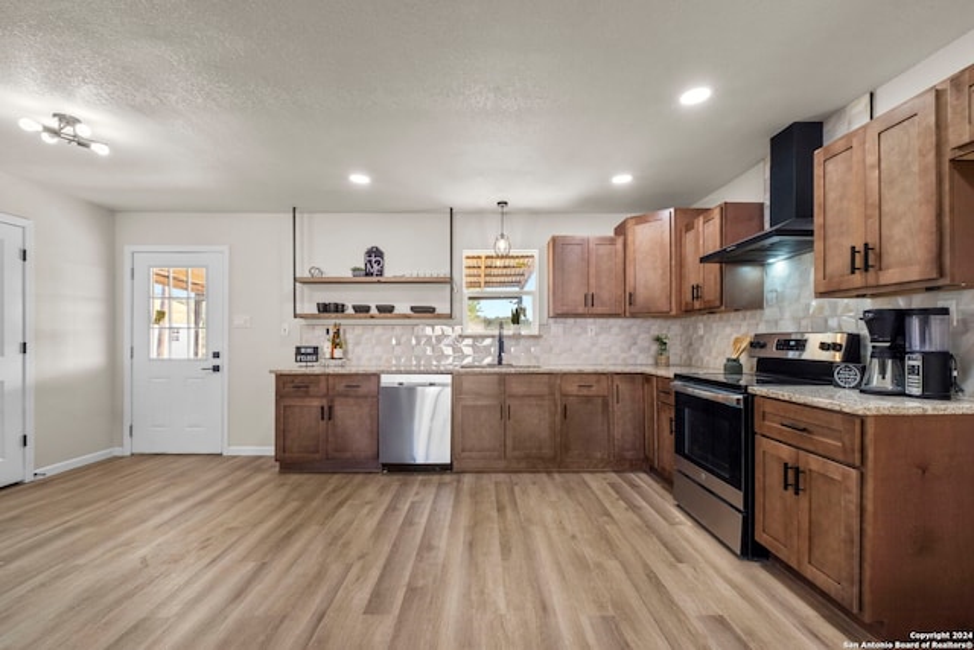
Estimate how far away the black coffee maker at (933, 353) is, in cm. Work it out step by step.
Edges: (930, 307), (930, 398)
Actual size ≈ 38.3 cm
Size in the image = 398 − 307 = 91 px
Focal length ≈ 450 px
Depth = focal length × actual size / size in the image = 450 × 38.3 / 91 = 189.4 cm
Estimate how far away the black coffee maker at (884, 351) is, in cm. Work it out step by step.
Edges: (884, 308), (883, 395)
Actual size ≈ 39.5 cm
Size in the image = √((884 − 883)² + (395 − 308)²) = 87 px
Depth = focal length × actual size / size in the image = 450 × 39.5 / 87 = 204.3 cm
